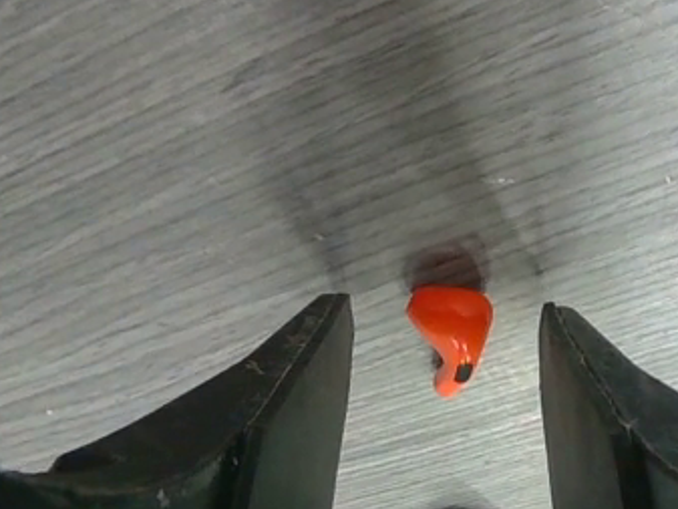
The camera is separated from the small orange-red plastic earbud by 147 mm.
